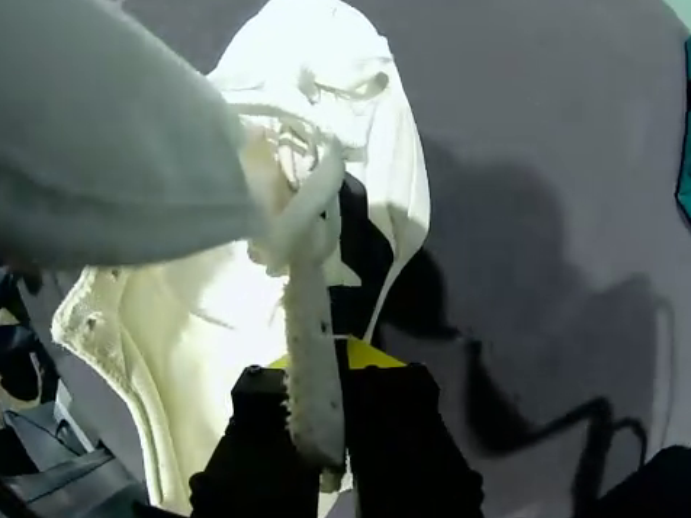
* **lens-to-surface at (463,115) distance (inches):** 7.4
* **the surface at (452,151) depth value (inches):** 7.4
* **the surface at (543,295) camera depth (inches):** 7.1
